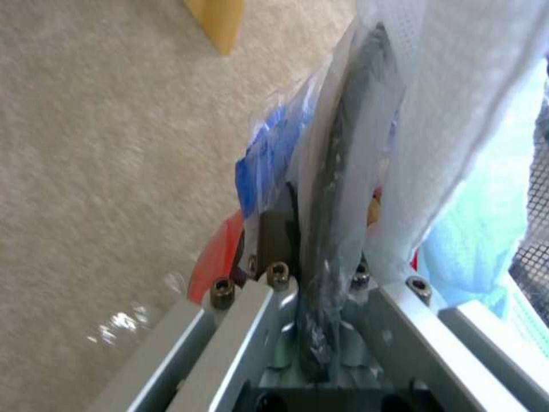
- Give me the direct distance from the spot at pixel x=322, y=181 to the spot at pixel x=142, y=28. (in mm) Number only.
= 615
- Estimate, in the real 3D scene, the distance from the spot at pixel x=18, y=373 to the spot at pixel x=311, y=285. (in mm) Number only.
= 370
- Report the point-to-point distance between the spot at pixel x=170, y=262 and the spot at pixel x=171, y=111. (in mm) Number only.
= 224
- the depth at the spot at pixel x=142, y=28? (in mm) Number only.
= 566
- Could you estimate how far the spot at pixel x=170, y=262 is from the camera? (in mm) Number only.
= 408
